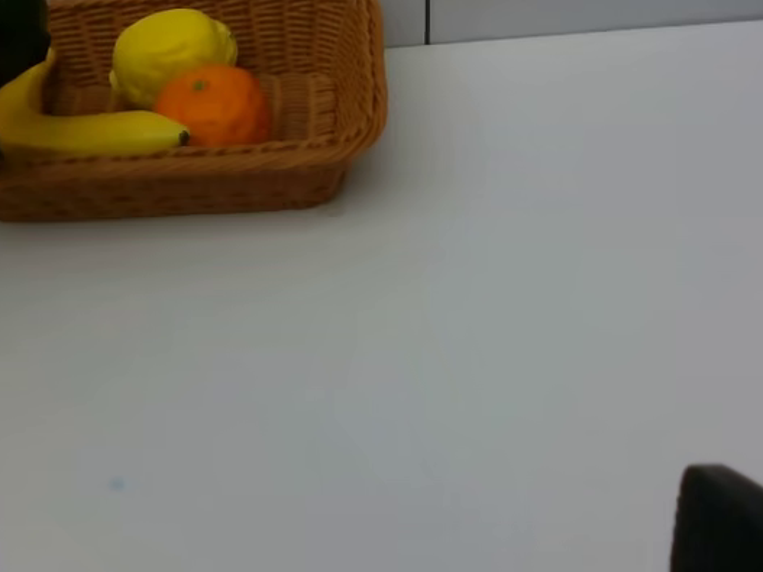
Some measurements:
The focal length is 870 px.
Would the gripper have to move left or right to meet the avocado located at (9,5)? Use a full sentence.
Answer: Compared with the jaws, the avocado located at (9,5) is off to the left.
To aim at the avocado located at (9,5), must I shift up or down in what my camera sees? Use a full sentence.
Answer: For the jaws to point directly at the avocado located at (9,5), the camera frame direction is up.
